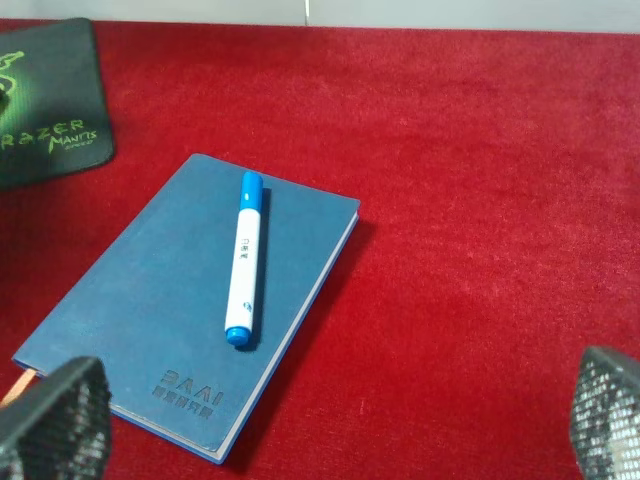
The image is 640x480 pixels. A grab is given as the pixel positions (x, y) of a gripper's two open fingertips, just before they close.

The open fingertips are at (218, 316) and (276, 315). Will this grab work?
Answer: No

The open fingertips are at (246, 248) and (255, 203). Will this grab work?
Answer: No

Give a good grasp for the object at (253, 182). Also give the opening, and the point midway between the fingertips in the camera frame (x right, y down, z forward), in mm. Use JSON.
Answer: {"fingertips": [[222, 256], [275, 254]], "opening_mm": 38, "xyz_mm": [-49, 8, 426]}

